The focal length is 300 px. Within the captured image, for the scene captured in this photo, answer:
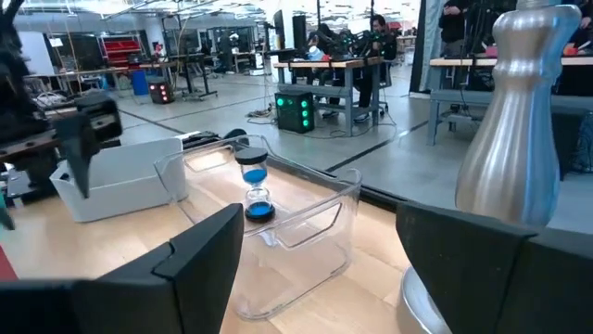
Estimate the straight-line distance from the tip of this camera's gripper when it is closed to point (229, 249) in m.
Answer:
0.037

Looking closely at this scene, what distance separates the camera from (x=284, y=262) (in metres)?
0.360

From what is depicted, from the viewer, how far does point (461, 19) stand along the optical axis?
9.061ft

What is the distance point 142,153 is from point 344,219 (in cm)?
44.3

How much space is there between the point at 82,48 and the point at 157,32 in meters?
1.035

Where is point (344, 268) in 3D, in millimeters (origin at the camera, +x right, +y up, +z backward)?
(55, -117, -342)

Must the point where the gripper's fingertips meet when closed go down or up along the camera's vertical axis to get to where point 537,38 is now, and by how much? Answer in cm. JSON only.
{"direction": "up", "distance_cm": 8.7}

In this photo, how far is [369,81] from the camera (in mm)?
3539

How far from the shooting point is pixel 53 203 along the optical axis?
1.821 ft

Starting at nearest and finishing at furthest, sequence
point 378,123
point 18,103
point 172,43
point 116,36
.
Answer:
point 18,103, point 378,123, point 116,36, point 172,43

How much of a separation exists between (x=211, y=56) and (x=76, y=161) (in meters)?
5.001

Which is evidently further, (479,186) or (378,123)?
(378,123)

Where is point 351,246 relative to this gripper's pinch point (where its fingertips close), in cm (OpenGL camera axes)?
(6.0, -8.2, -26.8)

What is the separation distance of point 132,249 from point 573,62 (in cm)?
283.9

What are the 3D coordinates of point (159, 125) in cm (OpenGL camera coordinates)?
(-173.0, 51.0, -382.0)

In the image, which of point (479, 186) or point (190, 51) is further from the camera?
point (190, 51)

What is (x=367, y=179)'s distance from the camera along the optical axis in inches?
95.46

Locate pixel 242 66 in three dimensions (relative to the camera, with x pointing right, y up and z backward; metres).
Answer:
(-0.895, 1.666, -5.039)

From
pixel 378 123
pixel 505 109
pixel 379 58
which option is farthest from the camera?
pixel 378 123

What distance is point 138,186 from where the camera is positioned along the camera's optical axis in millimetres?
499

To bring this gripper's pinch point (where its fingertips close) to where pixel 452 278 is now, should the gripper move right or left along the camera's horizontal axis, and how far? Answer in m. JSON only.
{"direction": "right", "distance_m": 0.030}

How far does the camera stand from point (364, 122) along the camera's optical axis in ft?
12.870

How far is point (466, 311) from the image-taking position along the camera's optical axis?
7.2cm

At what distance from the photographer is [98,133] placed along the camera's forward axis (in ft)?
1.066

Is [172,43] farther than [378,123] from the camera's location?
Yes

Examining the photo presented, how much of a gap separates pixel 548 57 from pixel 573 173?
287.0 centimetres

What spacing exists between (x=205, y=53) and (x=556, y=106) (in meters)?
4.465
